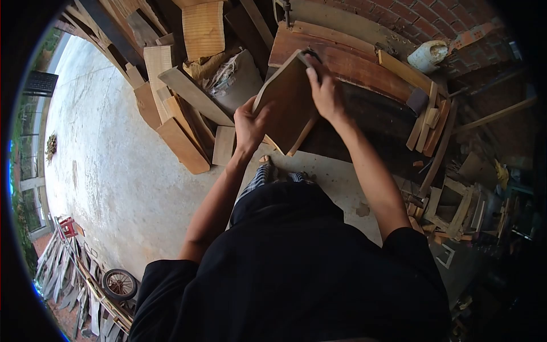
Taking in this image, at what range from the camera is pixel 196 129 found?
105.1cm

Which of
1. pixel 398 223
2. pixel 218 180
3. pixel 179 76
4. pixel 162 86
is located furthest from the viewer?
pixel 162 86

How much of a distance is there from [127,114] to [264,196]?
189.4 centimetres

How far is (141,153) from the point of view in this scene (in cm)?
129.2

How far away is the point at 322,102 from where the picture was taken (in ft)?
1.04

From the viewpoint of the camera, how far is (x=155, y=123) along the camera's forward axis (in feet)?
3.62

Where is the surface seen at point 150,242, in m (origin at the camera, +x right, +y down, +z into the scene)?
(-1.393, 0.761, 1.411)

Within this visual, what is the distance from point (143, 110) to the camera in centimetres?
101.2

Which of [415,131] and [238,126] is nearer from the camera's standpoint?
[238,126]

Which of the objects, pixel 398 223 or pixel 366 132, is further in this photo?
pixel 366 132

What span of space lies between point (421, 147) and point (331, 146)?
0.40 metres

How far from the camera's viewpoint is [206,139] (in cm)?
115.4

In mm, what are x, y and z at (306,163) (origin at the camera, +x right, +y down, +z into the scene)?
(208, -69, 1297)

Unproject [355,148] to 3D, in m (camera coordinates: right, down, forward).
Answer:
(0.148, -0.047, 0.317)

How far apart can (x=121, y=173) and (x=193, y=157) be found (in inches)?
44.73

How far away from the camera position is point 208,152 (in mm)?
1212

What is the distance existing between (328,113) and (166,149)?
1.45 metres

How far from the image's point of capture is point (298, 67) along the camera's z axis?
34.8 cm

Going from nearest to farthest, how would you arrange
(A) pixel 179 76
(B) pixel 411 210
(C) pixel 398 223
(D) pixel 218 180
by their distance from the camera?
(C) pixel 398 223 < (D) pixel 218 180 < (A) pixel 179 76 < (B) pixel 411 210

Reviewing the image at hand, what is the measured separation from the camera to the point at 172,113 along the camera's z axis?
0.93 metres

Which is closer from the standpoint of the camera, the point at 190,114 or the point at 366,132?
the point at 366,132

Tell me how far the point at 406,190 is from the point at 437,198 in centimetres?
44.9

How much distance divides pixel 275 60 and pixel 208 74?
48.4 cm
